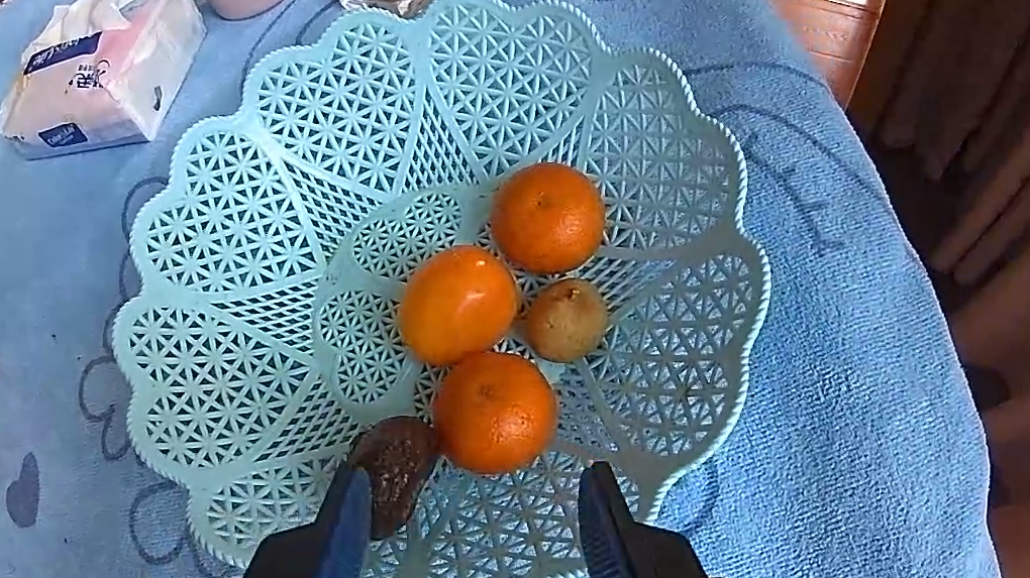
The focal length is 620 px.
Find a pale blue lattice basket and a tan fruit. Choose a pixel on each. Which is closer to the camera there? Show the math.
Pale blue lattice basket: at (366, 153), depth ~ 25.1 cm
Tan fruit: at (568, 317), depth ~ 19.5 cm
Comparison: 19.5 < 25.1
Closer to the camera: tan fruit
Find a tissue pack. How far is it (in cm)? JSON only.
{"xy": [108, 85], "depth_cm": 26.5}
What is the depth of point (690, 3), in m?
0.245
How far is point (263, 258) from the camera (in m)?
0.242
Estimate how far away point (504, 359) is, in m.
0.191
